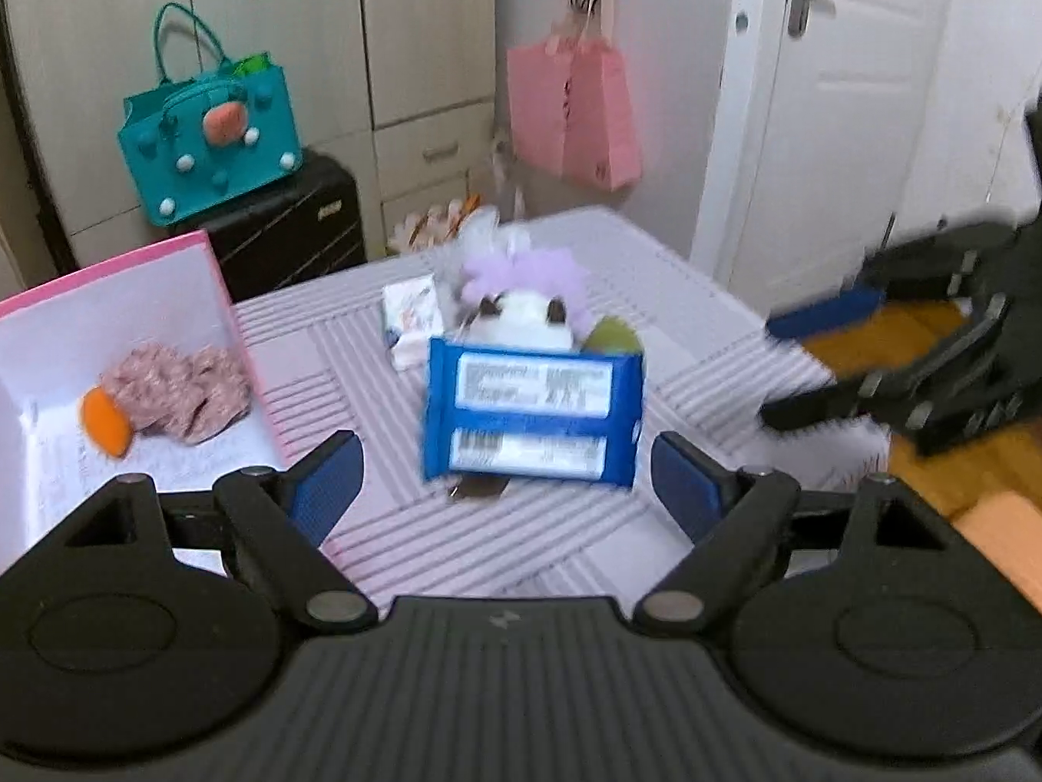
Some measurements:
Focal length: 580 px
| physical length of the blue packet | 12.9 centimetres. |
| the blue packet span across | 7.3 centimetres. |
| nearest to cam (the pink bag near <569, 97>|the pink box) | The pink box. |
